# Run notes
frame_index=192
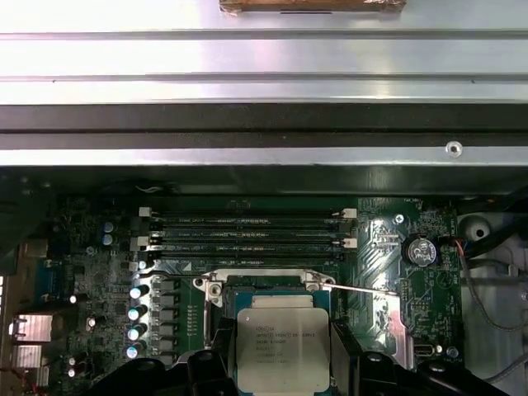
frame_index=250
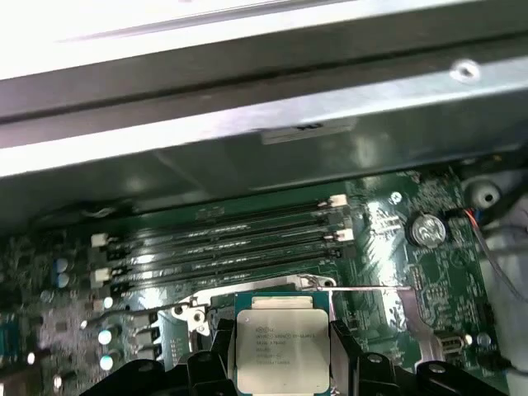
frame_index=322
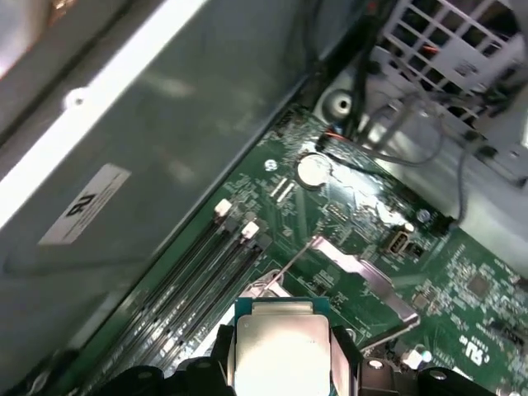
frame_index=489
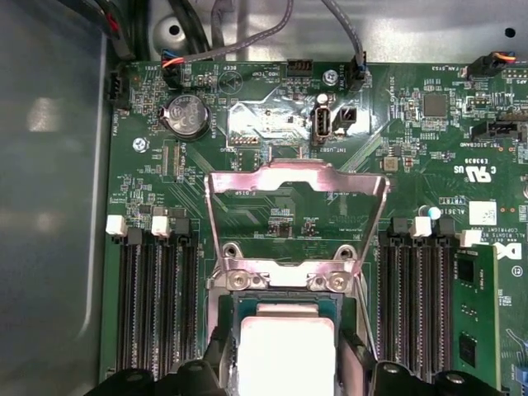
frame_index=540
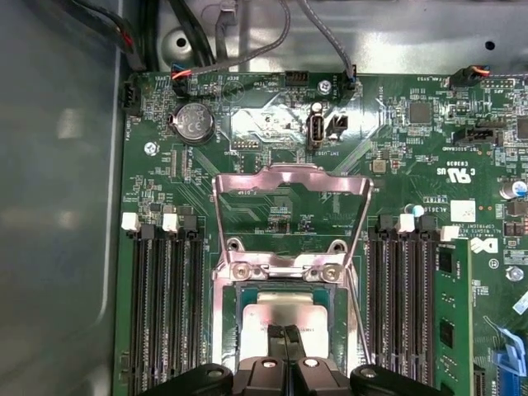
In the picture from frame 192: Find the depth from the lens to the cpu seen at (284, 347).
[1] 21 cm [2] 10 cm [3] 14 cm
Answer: 3
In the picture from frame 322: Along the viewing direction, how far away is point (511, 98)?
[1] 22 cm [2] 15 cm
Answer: 2
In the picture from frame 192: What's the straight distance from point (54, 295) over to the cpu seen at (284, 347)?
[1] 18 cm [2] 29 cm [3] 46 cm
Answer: 1
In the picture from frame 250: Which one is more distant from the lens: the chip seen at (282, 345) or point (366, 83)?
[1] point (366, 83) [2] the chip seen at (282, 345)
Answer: 2
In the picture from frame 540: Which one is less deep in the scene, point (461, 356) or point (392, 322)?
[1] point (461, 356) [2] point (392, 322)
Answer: 1
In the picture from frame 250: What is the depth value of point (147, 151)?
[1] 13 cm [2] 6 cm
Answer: 2
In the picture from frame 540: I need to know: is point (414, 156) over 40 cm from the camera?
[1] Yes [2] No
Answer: 2
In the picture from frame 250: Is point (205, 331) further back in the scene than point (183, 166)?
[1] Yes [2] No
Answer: 1
